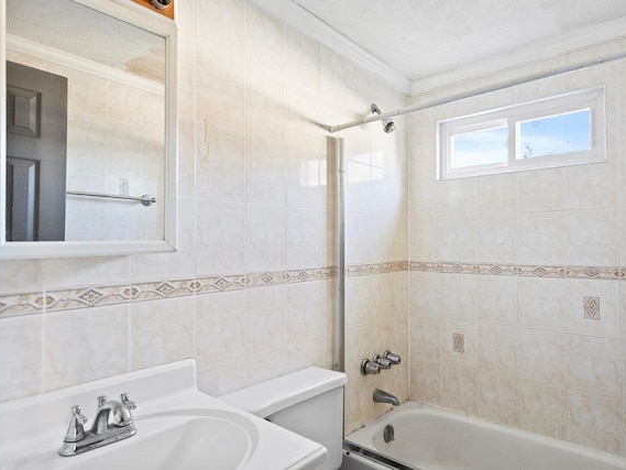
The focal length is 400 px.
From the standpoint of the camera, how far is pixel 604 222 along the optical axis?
1.83 meters

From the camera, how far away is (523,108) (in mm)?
2163

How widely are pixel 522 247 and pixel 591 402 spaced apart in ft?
2.61

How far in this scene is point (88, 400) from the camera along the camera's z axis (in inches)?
42.6

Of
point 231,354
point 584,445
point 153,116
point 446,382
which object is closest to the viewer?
point 153,116

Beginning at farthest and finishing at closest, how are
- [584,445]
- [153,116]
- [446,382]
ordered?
[446,382], [584,445], [153,116]

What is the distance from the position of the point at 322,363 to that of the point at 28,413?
3.79 ft

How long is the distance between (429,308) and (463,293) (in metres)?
0.23

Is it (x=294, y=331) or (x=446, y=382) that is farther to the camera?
(x=446, y=382)

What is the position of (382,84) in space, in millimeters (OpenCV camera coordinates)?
(408, -884, 2318)

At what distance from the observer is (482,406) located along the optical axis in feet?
7.21

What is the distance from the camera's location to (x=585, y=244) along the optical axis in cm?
188

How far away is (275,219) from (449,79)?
58.8 inches

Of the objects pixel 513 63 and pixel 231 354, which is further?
pixel 513 63

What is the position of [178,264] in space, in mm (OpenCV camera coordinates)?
(-441, 98, 1318)

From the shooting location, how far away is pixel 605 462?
1.77 metres

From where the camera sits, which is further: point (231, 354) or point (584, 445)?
point (584, 445)

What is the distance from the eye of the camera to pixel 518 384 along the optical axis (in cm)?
207

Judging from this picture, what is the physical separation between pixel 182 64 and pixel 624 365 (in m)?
2.24

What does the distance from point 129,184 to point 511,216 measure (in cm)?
186

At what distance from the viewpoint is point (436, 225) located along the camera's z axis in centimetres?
239

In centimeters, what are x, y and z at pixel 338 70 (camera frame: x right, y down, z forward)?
(13, -83, 200)

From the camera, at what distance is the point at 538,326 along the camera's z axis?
2014 millimetres
